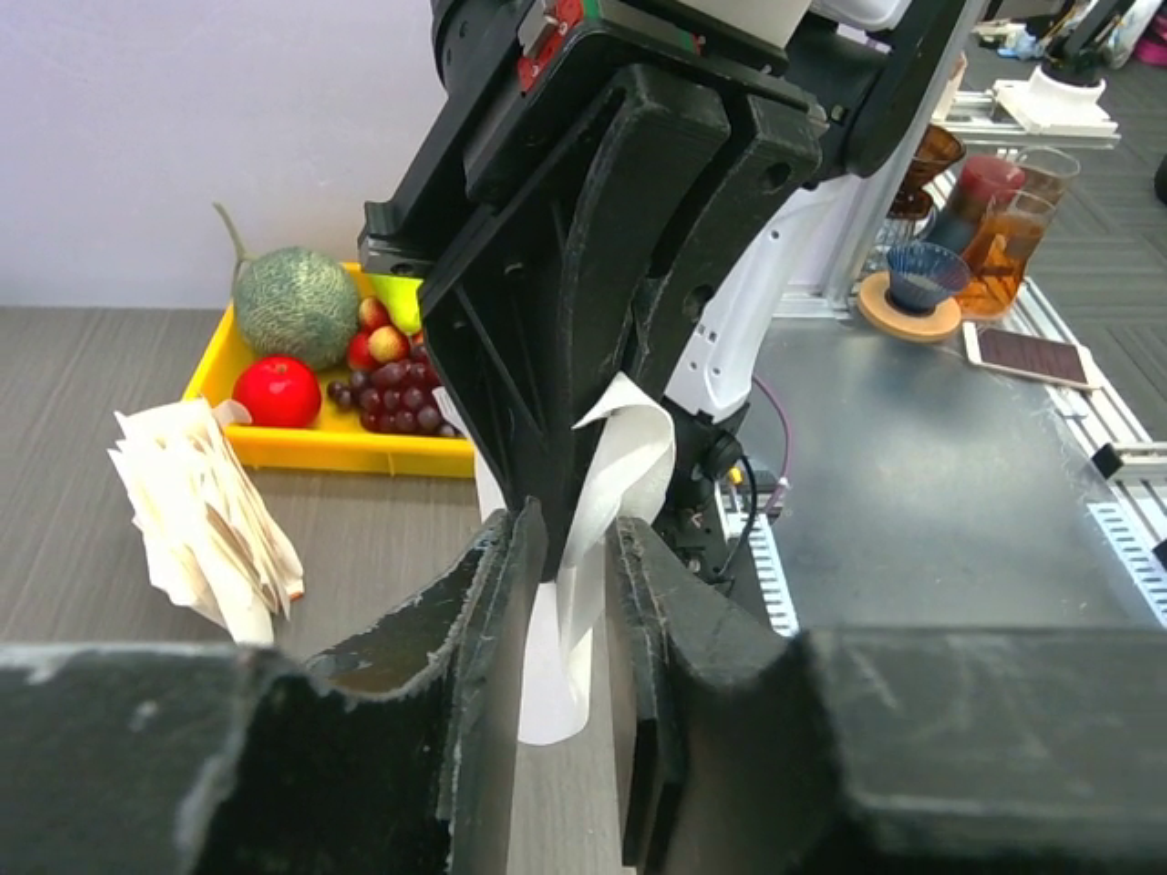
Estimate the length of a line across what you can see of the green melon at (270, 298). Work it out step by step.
True span ≈ 10.3 cm
Endpoints: (248, 344), (296, 246)
Span in the image = √((296 − 248)² + (344 − 246)²) = 109 px
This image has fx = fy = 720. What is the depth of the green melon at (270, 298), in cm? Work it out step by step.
Distance = focal length × true span ÷ span in the image = 720 × 10.3 ÷ 109 = 68.0 cm
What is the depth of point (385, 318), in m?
0.691
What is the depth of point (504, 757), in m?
0.098
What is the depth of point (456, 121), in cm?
15.7
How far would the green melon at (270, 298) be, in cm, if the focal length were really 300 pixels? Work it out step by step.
Distance = focal length × true span ÷ span in the image = 300 × 10.3 ÷ 109 = 28.3 cm
